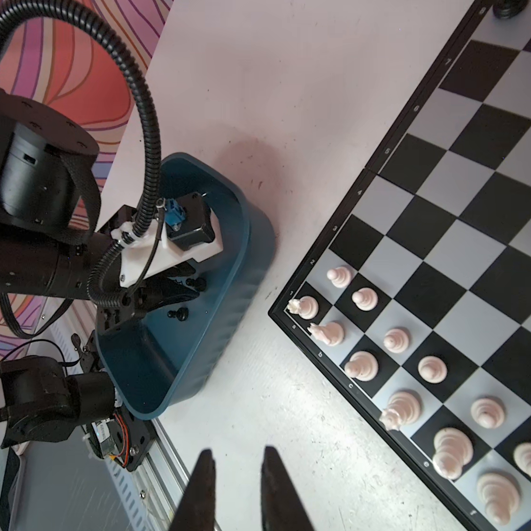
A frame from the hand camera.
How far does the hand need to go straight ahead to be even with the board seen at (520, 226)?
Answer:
12.3 centimetres from the fingertips.
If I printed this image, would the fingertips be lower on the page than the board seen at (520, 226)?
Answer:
Yes.
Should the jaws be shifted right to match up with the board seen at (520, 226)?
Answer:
yes
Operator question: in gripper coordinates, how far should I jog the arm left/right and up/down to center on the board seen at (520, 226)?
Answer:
Move 17.4 centimetres right and 2.9 centimetres up.
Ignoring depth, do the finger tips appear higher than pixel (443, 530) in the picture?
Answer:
Yes.
